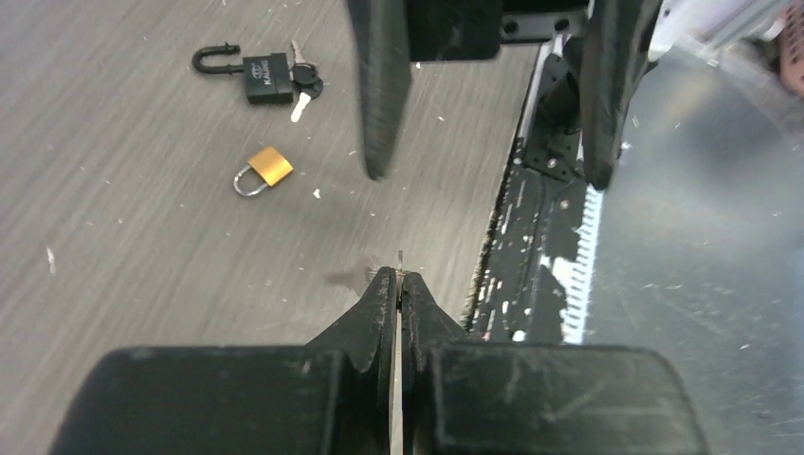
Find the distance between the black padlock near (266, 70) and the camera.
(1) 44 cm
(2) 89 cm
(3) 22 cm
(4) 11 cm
(1) 44 cm

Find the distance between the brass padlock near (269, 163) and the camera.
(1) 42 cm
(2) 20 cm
(1) 42 cm

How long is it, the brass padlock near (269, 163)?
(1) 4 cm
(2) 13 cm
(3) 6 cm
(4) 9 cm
(3) 6 cm

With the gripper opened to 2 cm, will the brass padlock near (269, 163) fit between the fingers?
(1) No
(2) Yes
(1) No

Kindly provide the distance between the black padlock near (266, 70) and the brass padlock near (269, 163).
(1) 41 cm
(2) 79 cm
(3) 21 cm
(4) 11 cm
(4) 11 cm

